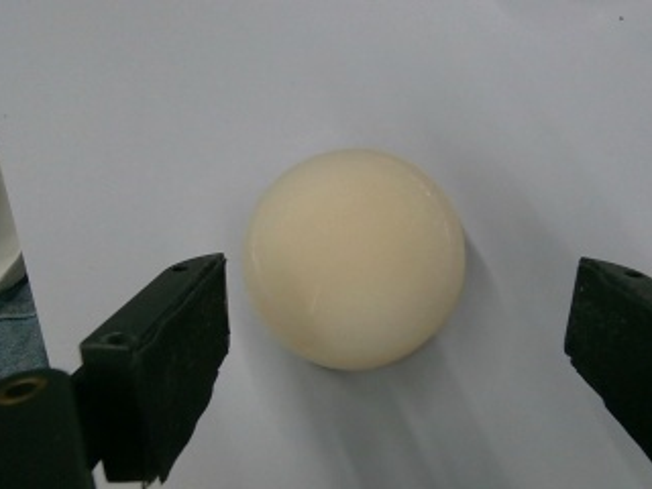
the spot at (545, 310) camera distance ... 0.145 m
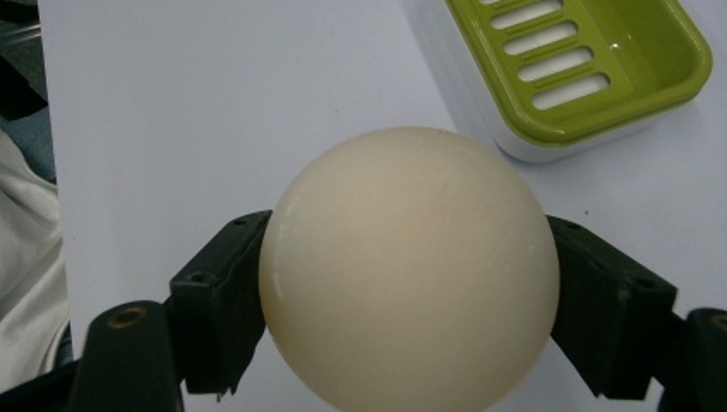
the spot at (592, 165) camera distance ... 0.188 m
